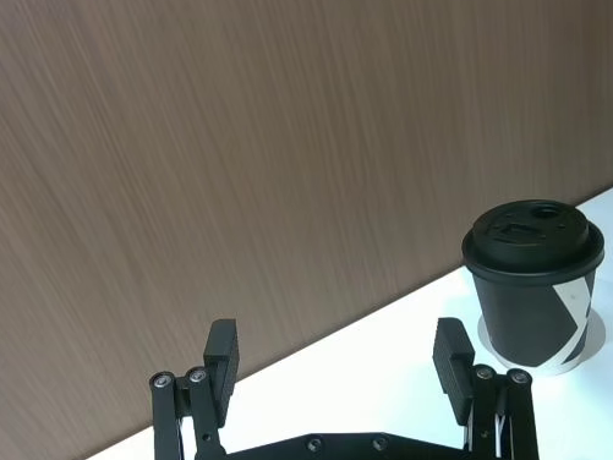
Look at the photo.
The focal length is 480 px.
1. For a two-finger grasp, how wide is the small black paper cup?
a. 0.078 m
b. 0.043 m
a.
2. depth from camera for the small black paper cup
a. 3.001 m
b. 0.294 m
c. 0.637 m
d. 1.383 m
b.
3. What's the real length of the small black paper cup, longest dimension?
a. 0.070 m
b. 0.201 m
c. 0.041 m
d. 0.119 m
d.
